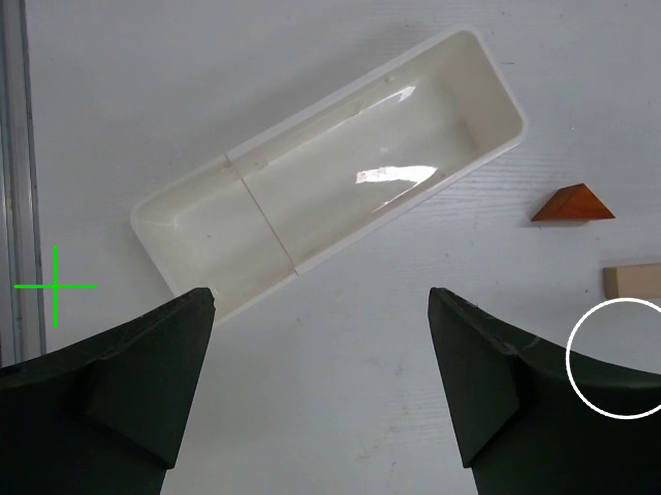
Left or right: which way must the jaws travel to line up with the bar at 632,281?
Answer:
Easy: right.
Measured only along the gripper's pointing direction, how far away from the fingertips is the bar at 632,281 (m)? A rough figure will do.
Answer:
0.12 m forward.
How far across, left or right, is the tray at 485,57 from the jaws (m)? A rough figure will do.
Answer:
Best guess: 0.12 m right.
